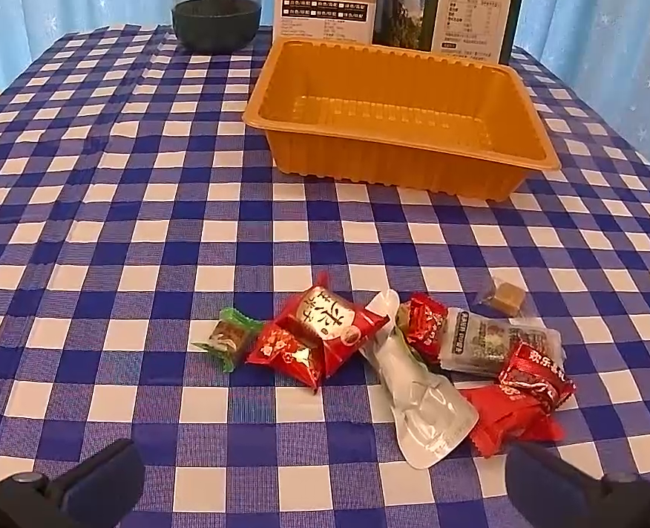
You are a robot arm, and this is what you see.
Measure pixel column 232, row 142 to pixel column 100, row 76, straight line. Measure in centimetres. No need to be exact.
27 cm.
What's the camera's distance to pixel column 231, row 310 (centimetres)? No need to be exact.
36 cm.
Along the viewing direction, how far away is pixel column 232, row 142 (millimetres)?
541 mm.
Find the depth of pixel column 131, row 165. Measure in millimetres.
500 mm.
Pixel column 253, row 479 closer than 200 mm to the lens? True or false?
False.
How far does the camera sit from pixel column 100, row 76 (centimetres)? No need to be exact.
66 cm.
